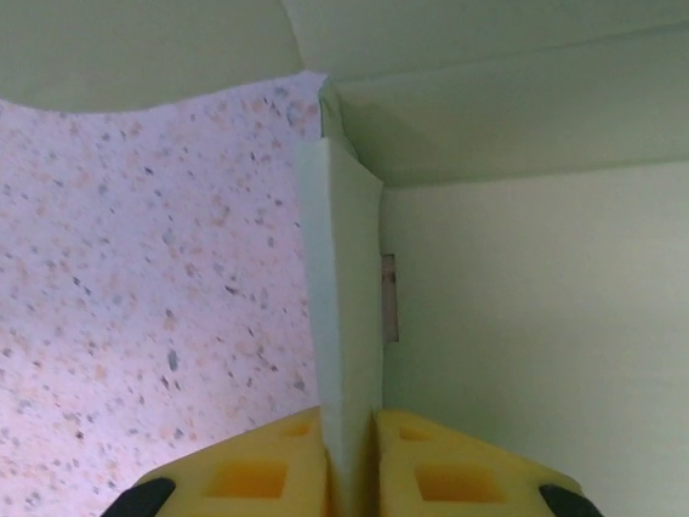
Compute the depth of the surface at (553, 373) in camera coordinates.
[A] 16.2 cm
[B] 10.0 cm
B

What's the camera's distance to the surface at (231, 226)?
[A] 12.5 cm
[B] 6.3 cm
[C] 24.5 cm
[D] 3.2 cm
A

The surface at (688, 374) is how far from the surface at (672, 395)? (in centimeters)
0.5 cm

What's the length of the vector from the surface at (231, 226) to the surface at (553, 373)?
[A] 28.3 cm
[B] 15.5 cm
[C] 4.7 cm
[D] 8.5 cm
D

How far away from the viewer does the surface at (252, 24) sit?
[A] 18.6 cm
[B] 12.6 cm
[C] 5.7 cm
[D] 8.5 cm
B

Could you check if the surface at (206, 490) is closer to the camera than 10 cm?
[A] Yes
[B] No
A

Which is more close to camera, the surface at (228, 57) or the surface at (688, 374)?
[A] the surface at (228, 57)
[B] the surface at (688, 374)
B

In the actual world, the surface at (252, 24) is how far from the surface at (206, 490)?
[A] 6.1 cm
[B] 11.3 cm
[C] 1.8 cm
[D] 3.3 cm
B

